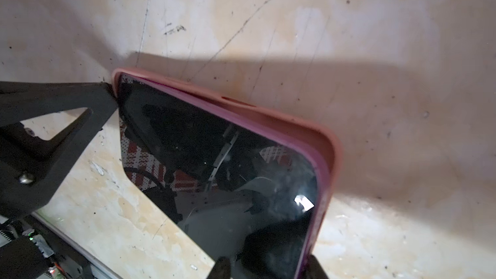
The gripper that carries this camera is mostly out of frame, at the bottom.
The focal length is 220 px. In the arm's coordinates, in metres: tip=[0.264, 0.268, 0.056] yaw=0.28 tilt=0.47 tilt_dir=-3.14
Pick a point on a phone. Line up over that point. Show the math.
Phone: pixel (224, 167)
Spot straight below the gripper: (263, 273)
Error right in the picture ≈ -0.023 m
Error up in the picture ≈ 0.040 m
Picture right, in the arm's axes = (cos(yaw), sin(yaw)) = (cos(0.28), sin(0.28)) = (0.961, 0.276)
Picture up, in the arm's axes = (-sin(yaw), cos(yaw)) = (-0.276, 0.961)
Move = error right · picture right + error up · picture up = -0.023 · (0.961, 0.276) + 0.040 · (-0.276, 0.961) = (-0.033, 0.032) m
Target = tip + move = (0.264, 0.268) + (-0.033, 0.032) = (0.231, 0.300) m
Length of the move = √((-0.033)² + 0.032²) = 0.046 m
Lined up before the move (within 0.02 m)? 0.046 ≥ 0.02, so no
